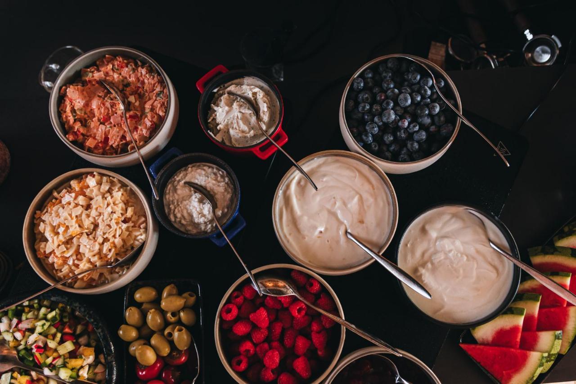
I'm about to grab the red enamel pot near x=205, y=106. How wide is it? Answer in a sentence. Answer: It measures about 0.105 metres.
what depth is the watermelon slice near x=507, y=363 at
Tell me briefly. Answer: Roughly 0.670 metres from the viewpoint.
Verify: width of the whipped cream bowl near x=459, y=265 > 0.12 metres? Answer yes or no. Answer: Yes
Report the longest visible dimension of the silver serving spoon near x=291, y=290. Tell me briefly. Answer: Estimated 0.194 metres.
